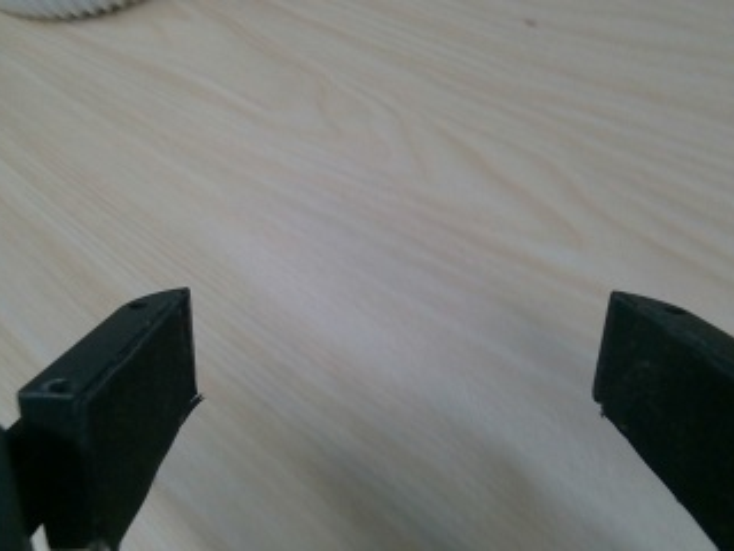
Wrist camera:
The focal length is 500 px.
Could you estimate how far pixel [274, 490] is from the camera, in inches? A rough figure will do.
Somewhere near 5 in.
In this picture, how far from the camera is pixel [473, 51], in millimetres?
It's about 219 mm away.
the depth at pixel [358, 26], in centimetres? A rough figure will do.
About 23 cm.
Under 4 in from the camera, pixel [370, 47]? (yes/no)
No
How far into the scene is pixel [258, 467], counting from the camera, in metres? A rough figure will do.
Approximately 0.13 m.
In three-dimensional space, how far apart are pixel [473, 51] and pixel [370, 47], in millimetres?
Estimated: 46 mm.
